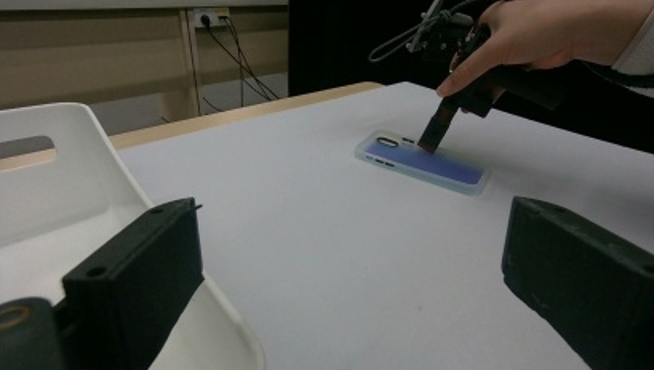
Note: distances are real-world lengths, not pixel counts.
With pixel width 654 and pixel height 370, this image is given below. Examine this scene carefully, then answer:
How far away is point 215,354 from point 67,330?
4.47 inches

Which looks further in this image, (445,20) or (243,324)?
(445,20)

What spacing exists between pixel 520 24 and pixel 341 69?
1155mm

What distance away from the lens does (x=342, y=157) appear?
1.389 feet

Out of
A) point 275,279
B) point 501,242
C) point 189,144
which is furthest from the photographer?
point 189,144

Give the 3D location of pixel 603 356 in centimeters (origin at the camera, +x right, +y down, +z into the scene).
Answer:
(5.3, 3.3, 6.7)

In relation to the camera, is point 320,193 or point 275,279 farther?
point 320,193

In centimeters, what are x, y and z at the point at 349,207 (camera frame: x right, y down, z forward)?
(2.1, 2.2, 33.4)

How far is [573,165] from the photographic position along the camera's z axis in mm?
439

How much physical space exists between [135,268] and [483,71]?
1.172 feet

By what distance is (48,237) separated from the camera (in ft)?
0.879

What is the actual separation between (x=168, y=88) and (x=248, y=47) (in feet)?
1.529

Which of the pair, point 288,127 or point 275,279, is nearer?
point 275,279

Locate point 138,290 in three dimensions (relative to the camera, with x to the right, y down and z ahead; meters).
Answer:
(-0.036, 0.020, 0.066)

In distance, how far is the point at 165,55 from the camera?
1.608 meters

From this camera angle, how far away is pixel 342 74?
4.650ft

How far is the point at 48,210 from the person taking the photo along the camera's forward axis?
0.893 ft

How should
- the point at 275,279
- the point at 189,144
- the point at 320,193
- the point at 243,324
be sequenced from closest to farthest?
1. the point at 243,324
2. the point at 275,279
3. the point at 320,193
4. the point at 189,144

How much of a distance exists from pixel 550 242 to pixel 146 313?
0.293 feet

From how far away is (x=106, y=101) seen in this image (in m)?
1.551

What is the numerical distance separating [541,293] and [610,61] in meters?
0.315

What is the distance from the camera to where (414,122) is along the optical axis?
1.757ft

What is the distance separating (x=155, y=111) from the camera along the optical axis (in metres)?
2.143
